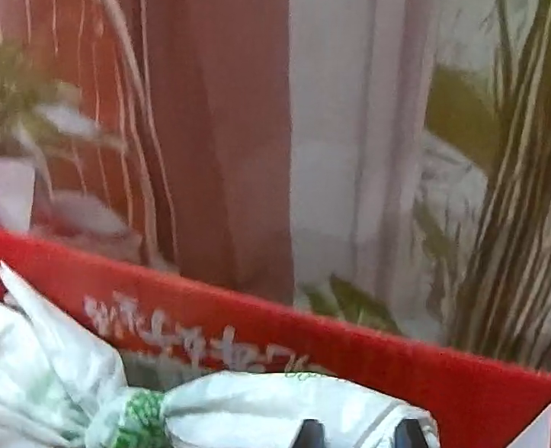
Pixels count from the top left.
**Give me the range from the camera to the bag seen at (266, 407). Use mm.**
147 millimetres or so.

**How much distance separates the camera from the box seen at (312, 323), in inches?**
It's 8.5 inches away.

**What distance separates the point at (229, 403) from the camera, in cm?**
Close to 15.5 centimetres.

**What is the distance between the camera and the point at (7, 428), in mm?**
Somewhere near 200 millimetres.

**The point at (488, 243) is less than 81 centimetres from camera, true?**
yes

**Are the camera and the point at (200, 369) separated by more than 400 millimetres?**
no

